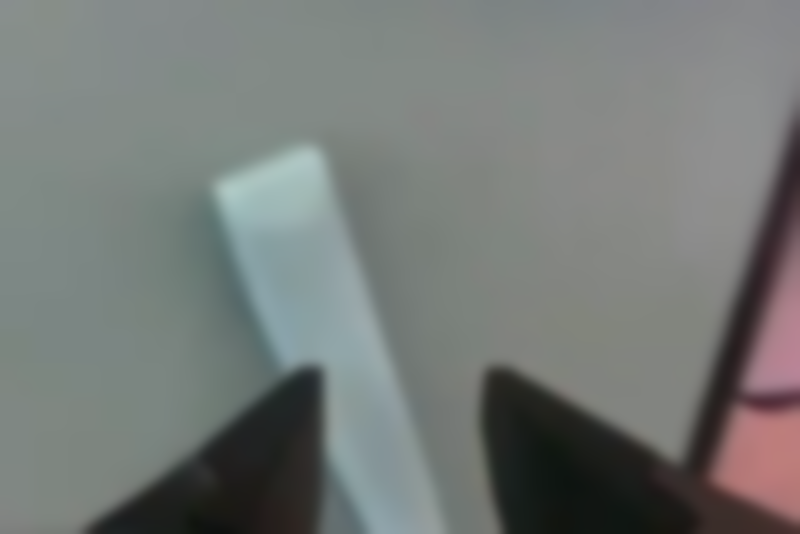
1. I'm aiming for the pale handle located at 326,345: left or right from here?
left
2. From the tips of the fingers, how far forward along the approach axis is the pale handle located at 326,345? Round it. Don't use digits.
two centimetres
